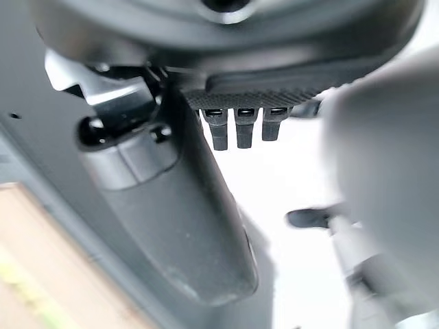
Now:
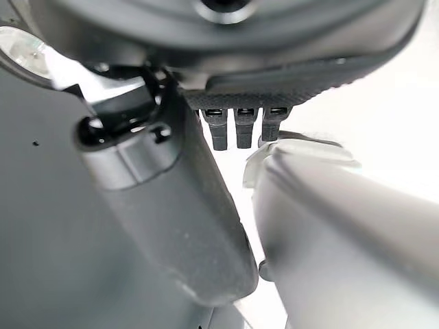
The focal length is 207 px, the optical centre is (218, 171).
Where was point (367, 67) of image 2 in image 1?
on the gripper
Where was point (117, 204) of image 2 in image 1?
on the gripper
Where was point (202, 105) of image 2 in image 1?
on the gripper
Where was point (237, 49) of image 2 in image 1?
on the gripper
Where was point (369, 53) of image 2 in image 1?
on the gripper
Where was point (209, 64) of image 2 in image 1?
on the gripper
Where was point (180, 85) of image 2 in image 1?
on the gripper
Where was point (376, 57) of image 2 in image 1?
on the gripper
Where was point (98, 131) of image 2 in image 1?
on the gripper
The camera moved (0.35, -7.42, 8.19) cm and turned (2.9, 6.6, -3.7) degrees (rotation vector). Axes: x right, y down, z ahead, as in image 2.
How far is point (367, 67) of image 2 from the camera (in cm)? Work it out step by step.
Match in image 1: it moves with the camera, so can't triangulate
Estimated depth: about 5.7 cm
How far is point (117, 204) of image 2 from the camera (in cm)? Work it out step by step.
Match in image 1: it moves with the camera, so can't triangulate
Estimated depth: about 6.6 cm
